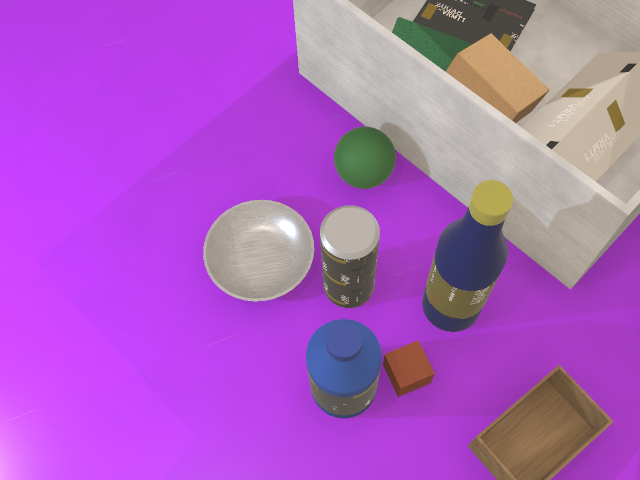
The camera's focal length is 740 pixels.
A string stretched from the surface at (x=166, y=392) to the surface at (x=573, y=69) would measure five hundred ninety-two millimetres.
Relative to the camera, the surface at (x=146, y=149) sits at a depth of eight hundred forty-eight millimetres.
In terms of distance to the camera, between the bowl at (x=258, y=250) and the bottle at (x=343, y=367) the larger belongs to the bowl.
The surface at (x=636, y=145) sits eight hundred twenty-nine millimetres from the camera.
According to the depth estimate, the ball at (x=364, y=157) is seven hundred sixty-three millimetres from the camera.
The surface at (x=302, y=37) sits eight hundred nineteen millimetres from the camera.
